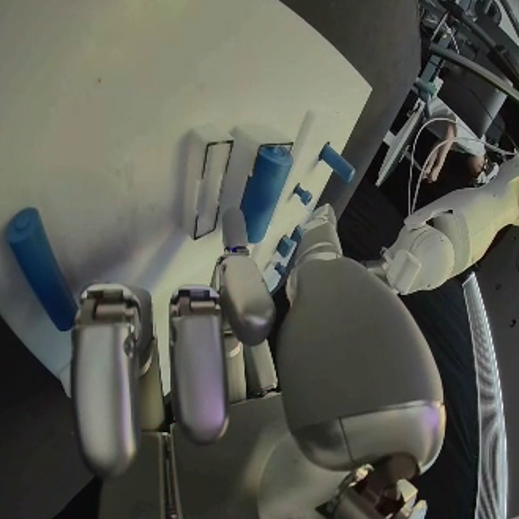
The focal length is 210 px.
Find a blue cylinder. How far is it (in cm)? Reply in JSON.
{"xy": [272, 169], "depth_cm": 12.4}
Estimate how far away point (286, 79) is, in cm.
12.1
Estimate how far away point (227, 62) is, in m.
0.08
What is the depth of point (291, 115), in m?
0.15
